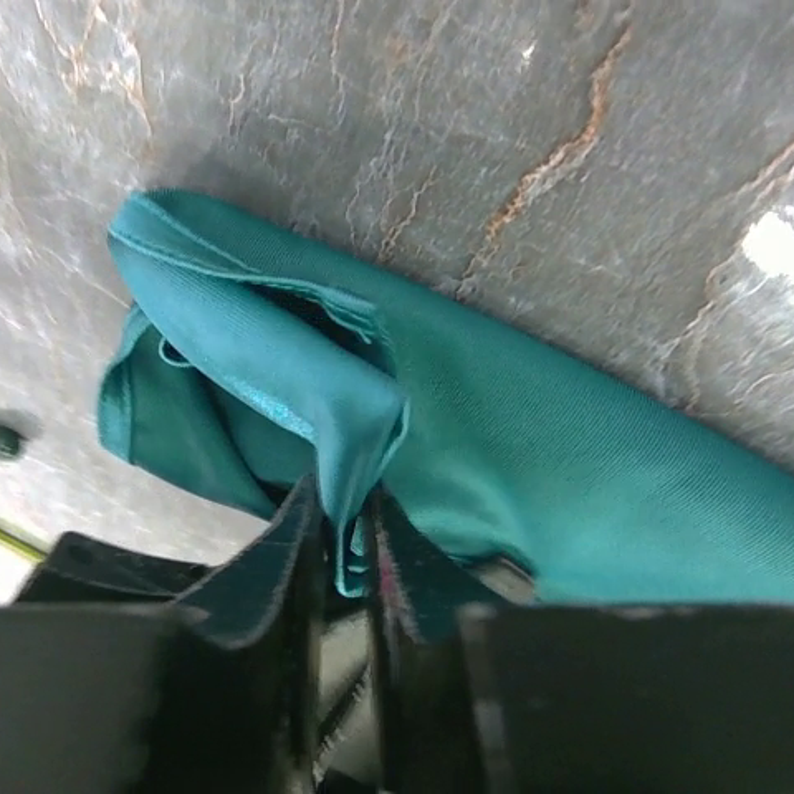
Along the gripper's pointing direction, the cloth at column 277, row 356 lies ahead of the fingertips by 0.009 m.
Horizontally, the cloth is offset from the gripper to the left.
